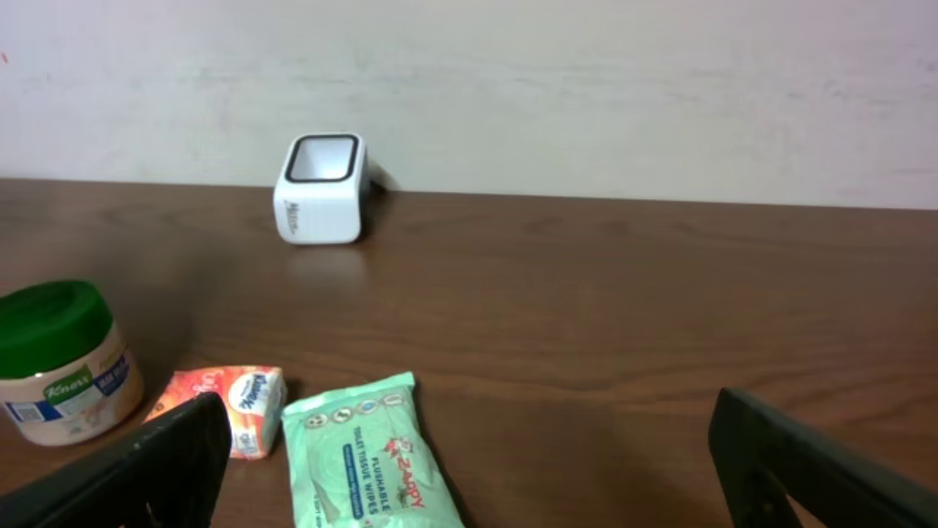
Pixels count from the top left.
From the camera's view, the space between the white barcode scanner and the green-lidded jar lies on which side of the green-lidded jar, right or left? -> right
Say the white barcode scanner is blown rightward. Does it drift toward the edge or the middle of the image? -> the middle
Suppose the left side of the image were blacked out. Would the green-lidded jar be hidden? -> yes
